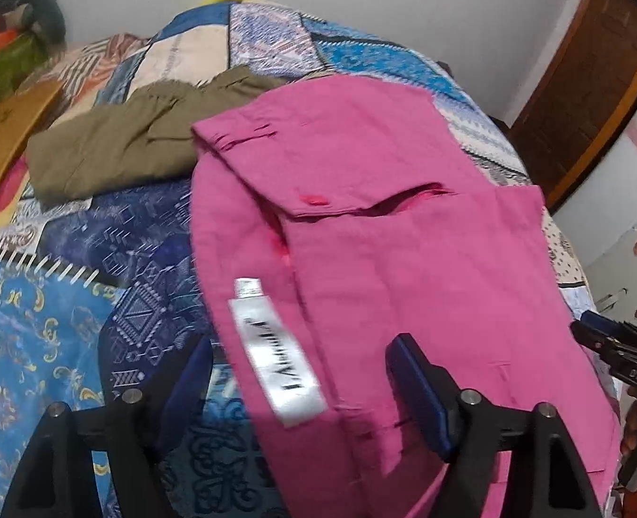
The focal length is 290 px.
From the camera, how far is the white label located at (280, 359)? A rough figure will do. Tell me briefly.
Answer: 4 in.
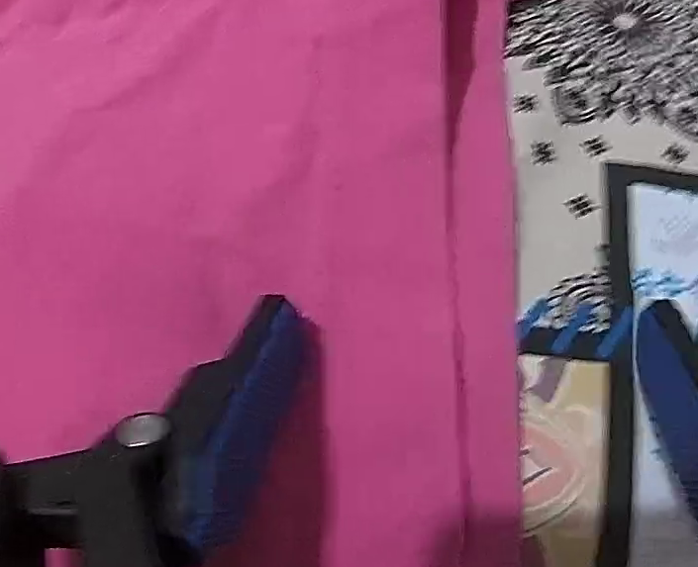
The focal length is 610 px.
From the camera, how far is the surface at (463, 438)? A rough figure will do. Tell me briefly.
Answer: 5 in.
